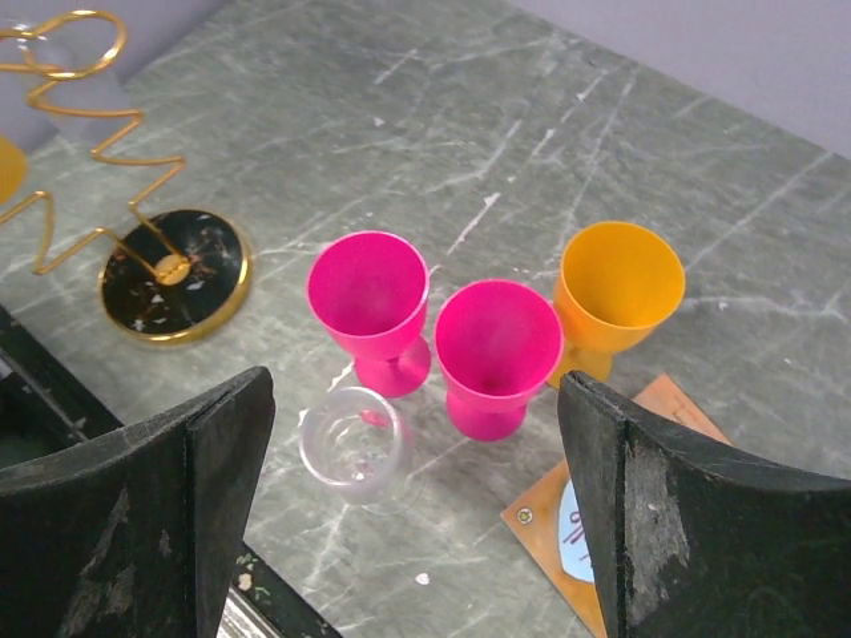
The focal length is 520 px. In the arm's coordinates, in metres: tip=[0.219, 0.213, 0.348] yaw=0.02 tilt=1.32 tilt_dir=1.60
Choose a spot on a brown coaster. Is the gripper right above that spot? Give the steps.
Brown coaster: at (529, 517)
Where the gripper would land: (454, 498)
Offset right in the image ≈ 0.063 m
Offset up in the image ≈ -0.017 m
Image right, in the arm's axes = (cos(yaw), sin(yaw)) = (cos(0.02), sin(0.02)) = (1.000, 0.020)
Image up, in the arm's axes = (-sin(yaw), cos(yaw)) = (-0.020, 1.000)
Move = offset right · image right + offset up · image up = 0.063 · (1.000, 0.020) + (-0.017) · (-0.020, 1.000) = (0.063, -0.016) m
Target = tip + move = (0.219, 0.213) + (0.063, -0.016) = (0.282, 0.197) m
Distance to move = √(0.063² + (-0.016)²) = 0.065 m
Lined up (within 0.02 m)? 0.065 ≥ 0.02, so no
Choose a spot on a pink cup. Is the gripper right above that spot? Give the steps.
Pink cup: at (367, 282)
Where the gripper would land: (454, 498)
Offset right in the image ≈ -0.063 m
Offset up in the image ≈ 0.150 m
Image right, in the arm's axes = (cos(yaw), sin(yaw)) = (cos(0.02), sin(0.02)) = (1.000, 0.020)
Image up, in the arm's axes = (-sin(yaw), cos(yaw)) = (-0.020, 1.000)
Move = offset right · image right + offset up · image up = -0.063 · (1.000, 0.020) + 0.150 · (-0.020, 1.000) = (-0.066, 0.149) m
Target = tip + move = (0.219, 0.213) + (-0.066, 0.149) = (0.153, 0.362) m
Distance to move = √((-0.066)² + 0.149²) = 0.163 m
Lined up (within 0.02 m)? 0.163 ≥ 0.02, so no
